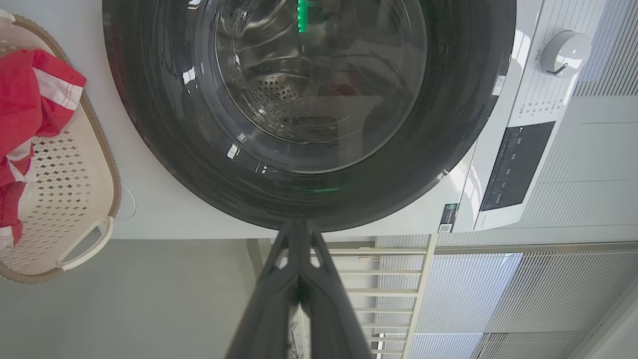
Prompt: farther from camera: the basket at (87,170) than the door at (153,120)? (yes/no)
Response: Yes.

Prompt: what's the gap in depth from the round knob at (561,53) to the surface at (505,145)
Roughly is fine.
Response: Behind the round knob at (561,53), at a greater camera distance, sits the surface at (505,145), by 0.08 metres.

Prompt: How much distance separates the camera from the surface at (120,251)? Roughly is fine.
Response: The picture puts the surface at (120,251) at a depth of 0.66 metres.

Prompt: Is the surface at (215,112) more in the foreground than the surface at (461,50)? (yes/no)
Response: No.

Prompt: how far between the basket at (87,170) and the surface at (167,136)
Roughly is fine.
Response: From the basket at (87,170) to the surface at (167,136) it is 0.19 metres.

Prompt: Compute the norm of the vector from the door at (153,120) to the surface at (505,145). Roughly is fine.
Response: Measured point to point, the door at (153,120) and the surface at (505,145) are 0.53 metres apart.

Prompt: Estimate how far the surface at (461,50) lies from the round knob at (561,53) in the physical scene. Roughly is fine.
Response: In the real scene, the round knob at (561,53) and the surface at (461,50) are separated by 0.16 metres, point to point.

